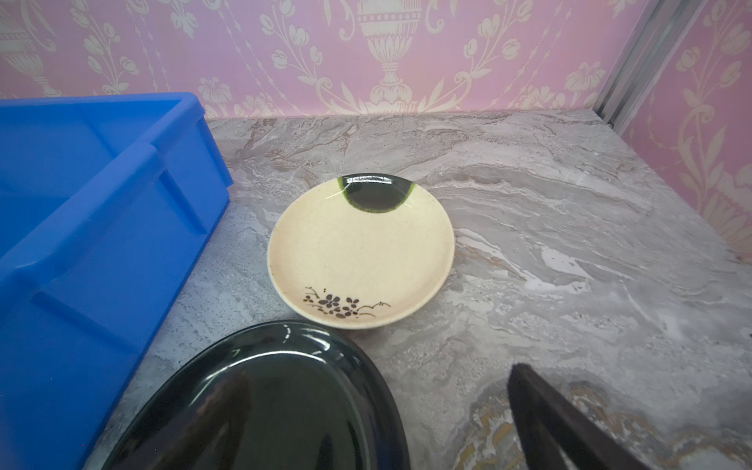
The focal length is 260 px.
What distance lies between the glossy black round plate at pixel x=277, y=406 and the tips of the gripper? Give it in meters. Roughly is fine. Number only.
0.09
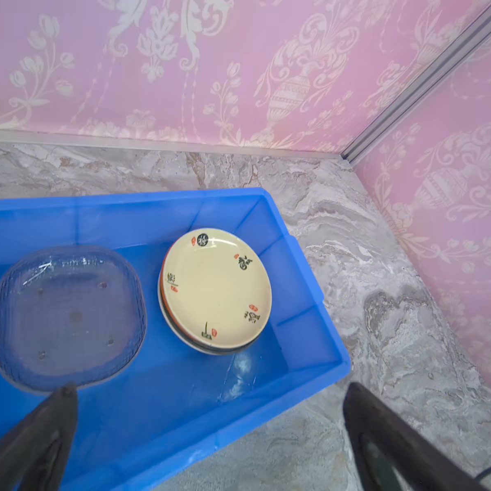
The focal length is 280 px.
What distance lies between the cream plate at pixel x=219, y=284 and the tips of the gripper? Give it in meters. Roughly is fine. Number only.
0.28
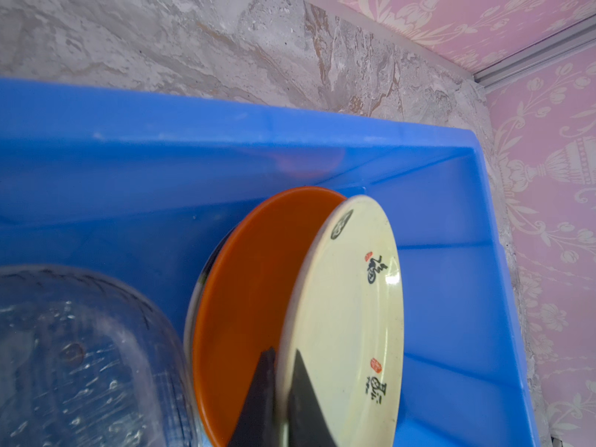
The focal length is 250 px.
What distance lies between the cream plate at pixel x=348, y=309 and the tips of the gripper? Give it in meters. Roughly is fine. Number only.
0.07
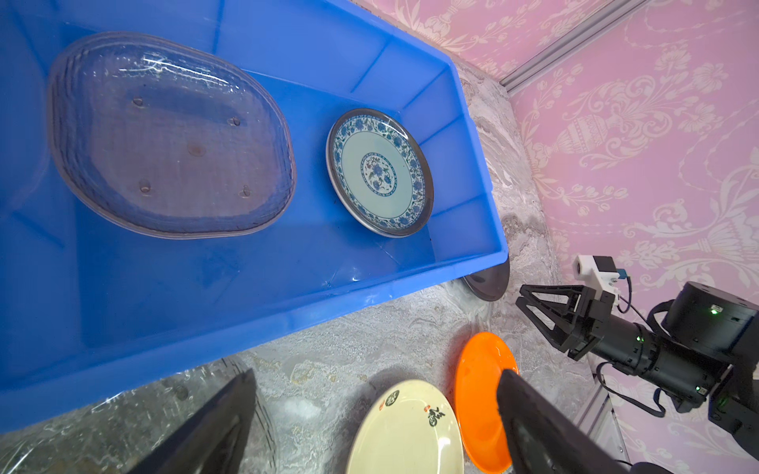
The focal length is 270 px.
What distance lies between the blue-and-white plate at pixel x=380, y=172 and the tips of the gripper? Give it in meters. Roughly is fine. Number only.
0.26
